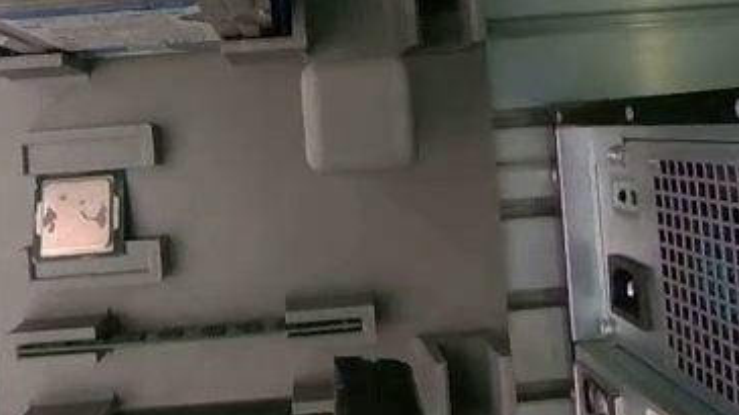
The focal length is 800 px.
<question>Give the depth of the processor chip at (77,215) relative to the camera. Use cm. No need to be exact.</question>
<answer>33 centimeters.</answer>
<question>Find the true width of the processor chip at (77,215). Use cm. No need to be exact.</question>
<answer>3 centimeters.</answer>
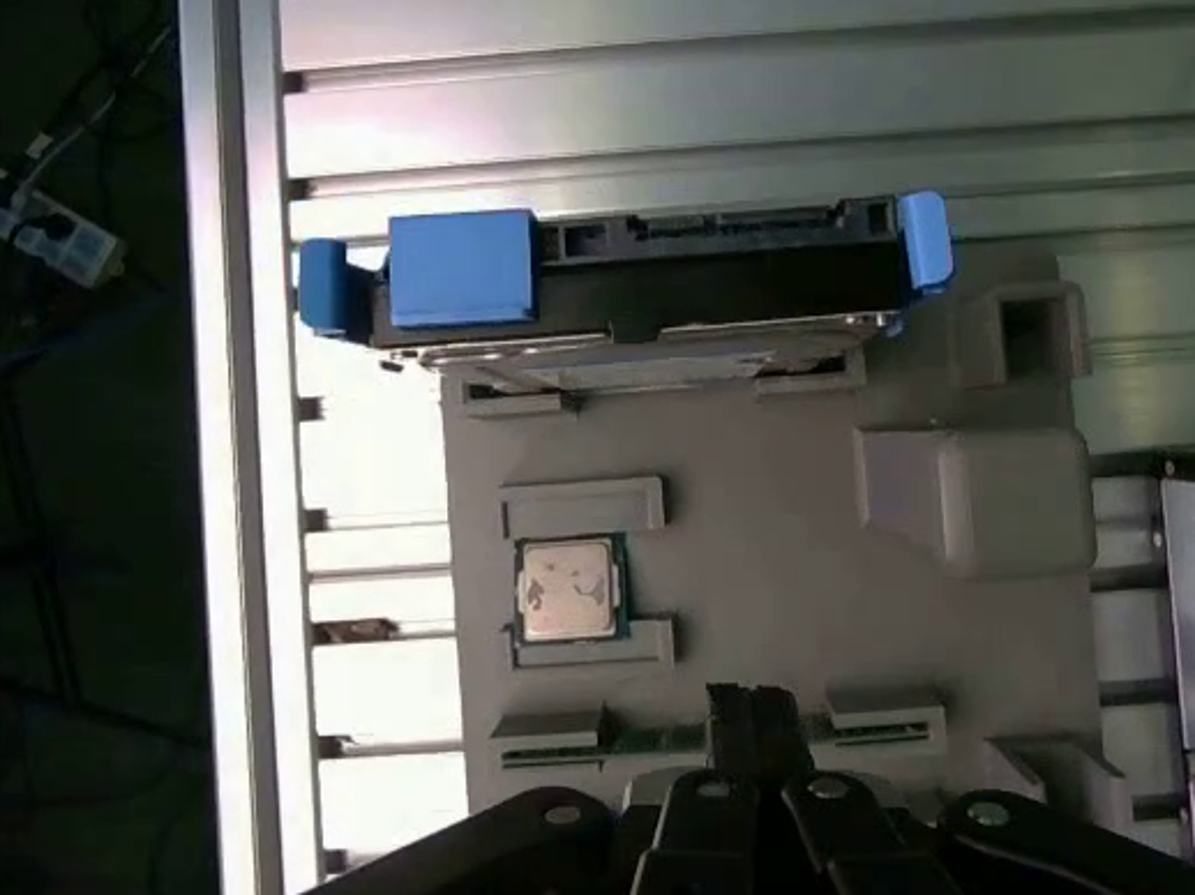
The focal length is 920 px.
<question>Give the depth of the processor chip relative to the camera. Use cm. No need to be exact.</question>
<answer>30 centimeters.</answer>
